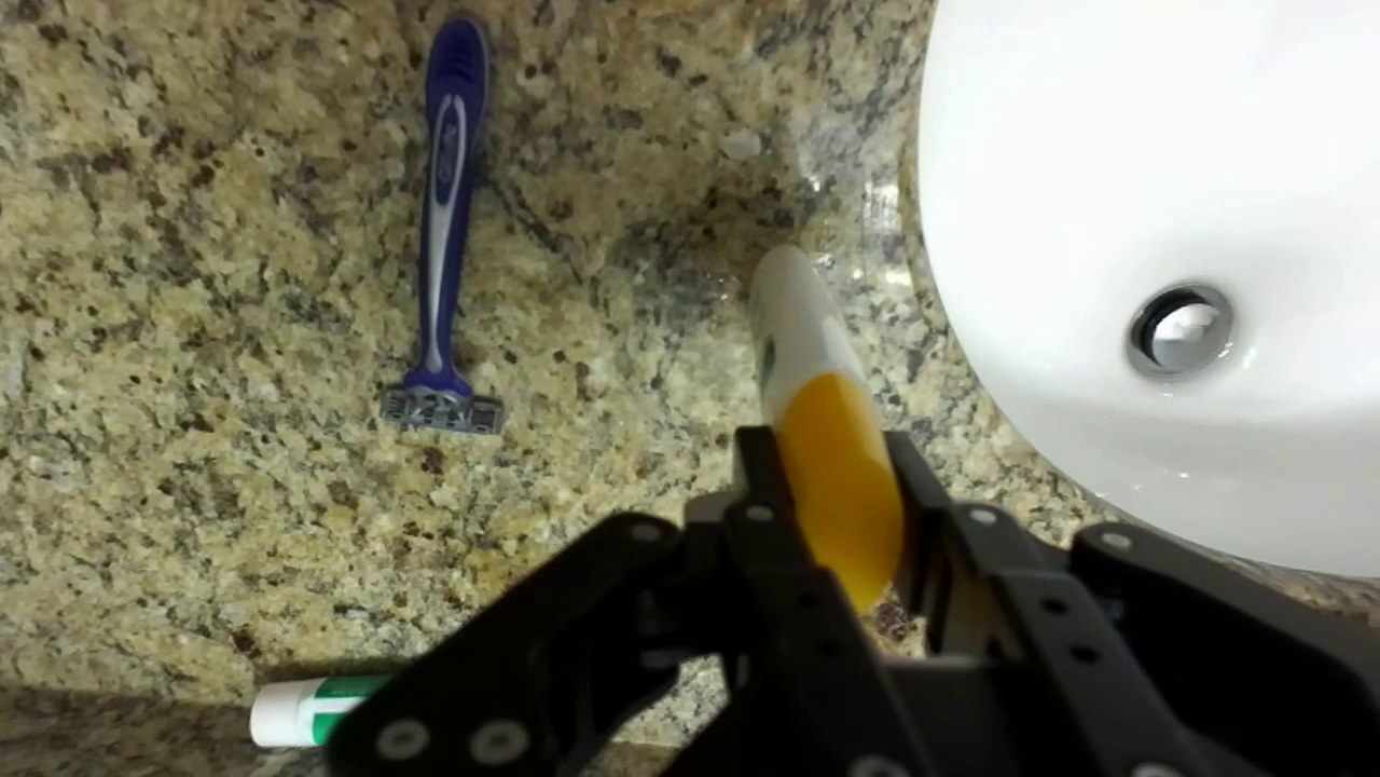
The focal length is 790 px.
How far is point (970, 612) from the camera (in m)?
0.11
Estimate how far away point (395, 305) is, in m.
0.26
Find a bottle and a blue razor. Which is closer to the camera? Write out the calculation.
Bottle: at (803, 328), depth ≈ 18.9 cm
Blue razor: at (445, 227), depth ≈ 22.6 cm
Compare the depths: 18.9 < 22.6
Closer to the camera: bottle
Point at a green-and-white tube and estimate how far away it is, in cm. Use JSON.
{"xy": [312, 709], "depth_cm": 29.9}
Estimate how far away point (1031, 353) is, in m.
0.27
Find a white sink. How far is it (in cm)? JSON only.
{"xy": [1034, 162], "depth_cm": 24.1}
